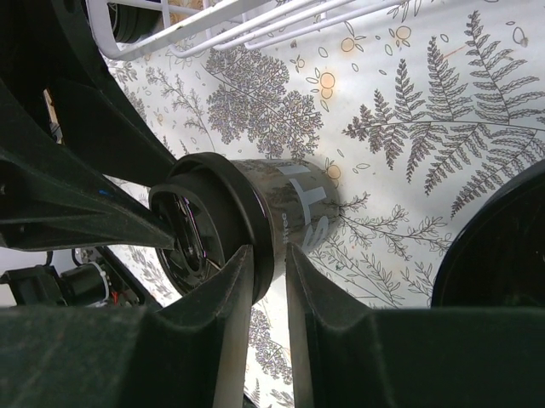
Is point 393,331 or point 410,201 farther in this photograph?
point 410,201

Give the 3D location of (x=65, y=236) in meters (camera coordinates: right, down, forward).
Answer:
(-0.106, 0.015, 0.171)

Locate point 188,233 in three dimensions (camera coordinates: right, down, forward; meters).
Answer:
(-0.043, 0.013, 0.172)

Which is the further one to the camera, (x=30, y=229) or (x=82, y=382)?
(x=30, y=229)

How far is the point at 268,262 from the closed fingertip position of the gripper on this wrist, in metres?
0.008

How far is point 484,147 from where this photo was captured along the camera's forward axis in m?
0.168

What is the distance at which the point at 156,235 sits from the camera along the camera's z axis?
0.575 ft

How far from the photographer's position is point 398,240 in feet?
0.687

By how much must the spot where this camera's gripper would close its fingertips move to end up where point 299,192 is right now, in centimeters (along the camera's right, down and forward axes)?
(1.6, -2.7, 3.5)

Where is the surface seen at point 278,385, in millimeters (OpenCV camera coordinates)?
(5, 171, 319)

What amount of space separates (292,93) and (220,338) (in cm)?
20.9

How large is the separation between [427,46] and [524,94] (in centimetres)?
5.3

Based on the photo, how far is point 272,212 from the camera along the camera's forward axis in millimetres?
160

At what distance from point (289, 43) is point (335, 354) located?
0.743ft

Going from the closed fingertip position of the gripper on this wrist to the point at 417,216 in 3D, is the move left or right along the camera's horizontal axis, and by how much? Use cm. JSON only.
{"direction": "right", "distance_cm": 8.7}

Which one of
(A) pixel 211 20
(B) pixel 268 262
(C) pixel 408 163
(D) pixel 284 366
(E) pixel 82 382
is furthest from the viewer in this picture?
(D) pixel 284 366

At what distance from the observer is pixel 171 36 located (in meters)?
0.136

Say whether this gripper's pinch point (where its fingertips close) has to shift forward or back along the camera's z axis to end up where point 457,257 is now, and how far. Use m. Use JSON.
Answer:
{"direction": "back", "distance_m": 0.071}

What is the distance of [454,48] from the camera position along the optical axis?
0.168m

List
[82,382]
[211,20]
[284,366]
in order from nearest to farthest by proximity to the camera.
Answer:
[82,382], [211,20], [284,366]

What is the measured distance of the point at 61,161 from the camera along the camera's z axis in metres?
0.137

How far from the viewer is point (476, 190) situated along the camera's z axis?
0.575 ft

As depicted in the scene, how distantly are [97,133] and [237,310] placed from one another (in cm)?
15.1

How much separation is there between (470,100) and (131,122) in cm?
17.6

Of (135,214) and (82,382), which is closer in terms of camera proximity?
(82,382)

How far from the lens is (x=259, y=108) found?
0.852 ft

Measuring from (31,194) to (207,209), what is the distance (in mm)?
81
